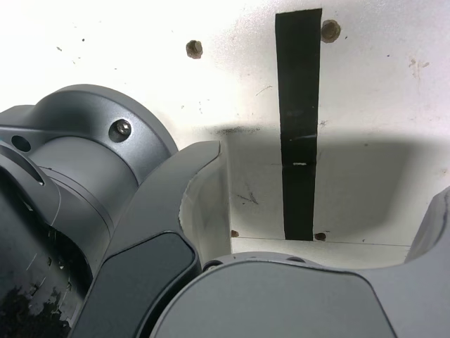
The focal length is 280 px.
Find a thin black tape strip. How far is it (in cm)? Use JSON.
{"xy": [298, 119], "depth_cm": 14.9}
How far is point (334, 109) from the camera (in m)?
0.142
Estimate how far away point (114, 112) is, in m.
0.152
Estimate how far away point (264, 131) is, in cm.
15.7
